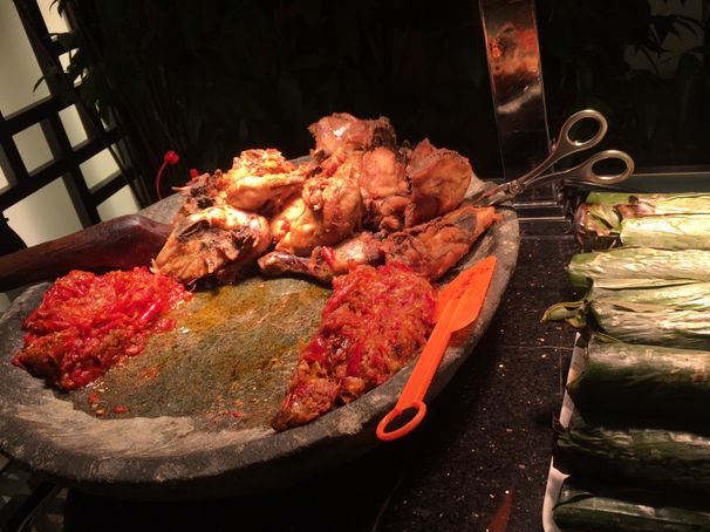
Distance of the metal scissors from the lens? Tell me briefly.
Looks like 0.723 meters.
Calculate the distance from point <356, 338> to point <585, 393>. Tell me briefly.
Estimated: 0.164 meters.
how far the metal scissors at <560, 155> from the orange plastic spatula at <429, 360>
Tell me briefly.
The distance is about 0.264 meters.
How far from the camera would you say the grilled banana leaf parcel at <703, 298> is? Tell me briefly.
About 0.548 meters.
